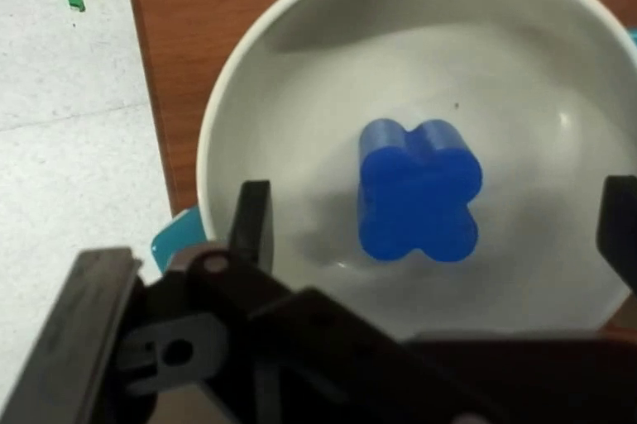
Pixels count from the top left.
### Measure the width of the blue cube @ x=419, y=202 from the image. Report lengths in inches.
1.4 inches

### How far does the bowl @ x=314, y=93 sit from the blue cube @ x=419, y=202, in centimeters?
5.8 centimeters

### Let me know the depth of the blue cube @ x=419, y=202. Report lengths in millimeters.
182 millimeters

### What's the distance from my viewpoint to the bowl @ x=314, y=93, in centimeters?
21.5 centimeters

